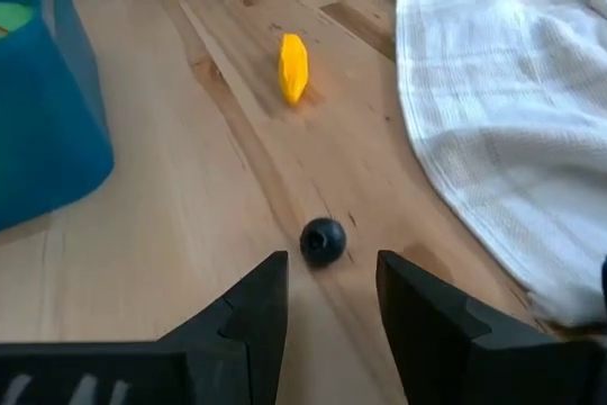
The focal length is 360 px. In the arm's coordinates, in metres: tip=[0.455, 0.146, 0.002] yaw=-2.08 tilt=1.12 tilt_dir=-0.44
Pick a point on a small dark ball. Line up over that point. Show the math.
Small dark ball: pixel (324, 234)
Spot straight below the gripper: (340, 282)
Offset right in the picture ≈ -0.003 m
Offset up in the picture ≈ 0.011 m
Picture right, in the arm's axes = (cos(yaw), sin(yaw)) = (cos(-2.08), sin(-2.08)) = (-0.487, -0.873)
Picture up, in the arm's axes = (-sin(yaw), cos(yaw)) = (0.873, -0.487)
Move = offset right * picture right + offset up * picture up = -0.003 * (-0.487, -0.873) + 0.011 * (0.873, -0.487) = (0.011, -0.003) m
New position = tip + move = (0.455, 0.146) + (0.011, -0.003) = (0.466, 0.143) m
Distance to move = sqrt(0.011^2 + (-0.003)^2) = 0.011 m
Lined up to begin with (within 0.02 m)? 0.011 < 0.02, so yes
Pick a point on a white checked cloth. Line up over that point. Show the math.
White checked cloth: pixel (526, 72)
Spot straight below the gripper: (340, 282)
Offset right in the picture ≈ 0.101 m
Offset up in the picture ≈ 0.109 m
Picture right, in the arm's axes = (cos(yaw), sin(yaw)) = (cos(-2.08), sin(-2.08)) = (-0.487, -0.873)
Picture up, in the arm's axes = (-sin(yaw), cos(yaw)) = (0.873, -0.487)
Move = offset right * picture right + offset up * picture up = 0.101 * (-0.487, -0.873) + 0.109 * (0.873, -0.487) = (0.046, -0.141) m
New position = tip + move = (0.455, 0.146) + (0.046, -0.141) = (0.501, 0.005) m
Distance to move = sqrt(0.046^2 + (-0.141)^2) = 0.148 m
Lined up to begin with (within 0.02 m)? 0.148 >= 0.02, so no
